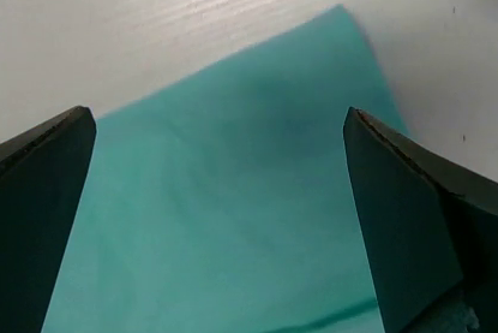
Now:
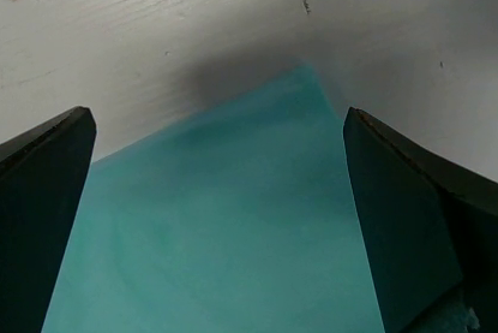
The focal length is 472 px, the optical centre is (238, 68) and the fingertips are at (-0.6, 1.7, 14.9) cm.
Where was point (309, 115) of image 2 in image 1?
[343, 54]
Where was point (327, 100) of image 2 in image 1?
[359, 43]
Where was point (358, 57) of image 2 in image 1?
[385, 3]
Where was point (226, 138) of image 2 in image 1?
[271, 72]
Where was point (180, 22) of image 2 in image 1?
out of view
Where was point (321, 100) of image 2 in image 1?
[353, 41]
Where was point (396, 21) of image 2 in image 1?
out of view
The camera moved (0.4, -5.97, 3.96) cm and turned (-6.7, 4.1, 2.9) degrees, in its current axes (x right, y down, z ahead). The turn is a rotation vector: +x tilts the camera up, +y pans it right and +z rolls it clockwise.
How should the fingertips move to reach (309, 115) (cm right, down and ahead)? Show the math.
Match in image 1: (343, 54)
Lens distortion: small
Without the rotation = (343, 54) rotated by (6.7, -4.1, -2.9) degrees = (307, -6)
Shift in y = -6 - 115 = -121 px
Pixels from centre = -6 - 68 = -74 px
Depth = (focal length · move down - pixels from centre · move ahead) / shift = (472 · (-5.97) - (-74) · 3.96) / (-121) = (-2817.84 - (-293.04)) / (-121) = -2524.8 / (-121) = 20.9 cm
Right of the camera = (x - centre x) · depth / focal length = (309 - 238) · 20.9 / 472 = 3.1 cm
Down from the camera = (y - centre y) · depth / focal length = (115 - 68) · 20.9 / 472 = 2.1 cm
From the fingertips = (right, down, depth) - fingertips = (3.1, 2.1, 20.9) - (-0.6, 1.7, 14.9) = (3.7, 0.4, 6.0) cm
Would the fingertips close on that exact spot? no
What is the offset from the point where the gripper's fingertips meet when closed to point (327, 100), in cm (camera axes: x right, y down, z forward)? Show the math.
Match in image 1: (359, 43)
Lens distortion: small
Without the rotation = (359, 43) rotated by (6.7, -4.1, -2.9) degrees = (322, -17)
Shift in y = -17 - 100 = -117 px
Pixels from centre = -17 - 68 = -85 px
Depth = (focal length · move down - pixels from centre · move ahead) / shift = (472 · (-5.97) - (-85) · 3.96) / (-117) = (-2817.84 - (-336.6)) / (-117) = -2481.24 / (-117) = 21.2 cm
Right of the camera = (x - centre x) · depth / focal length = (327 - 238) · 21.2 / 472 = 4.0 cm
Down from the camera = (y - centre y) · depth / focal length = (100 - 68) · 21.2 / 472 = 1.4 cm
From the fingertips = (right, down, depth) - fingertips = (4.0, 1.4, 21.2) - (-0.6, 1.7, 14.9) = (4.6, -0.3, 6.3) cm
Would the fingertips close on that exact spot? no
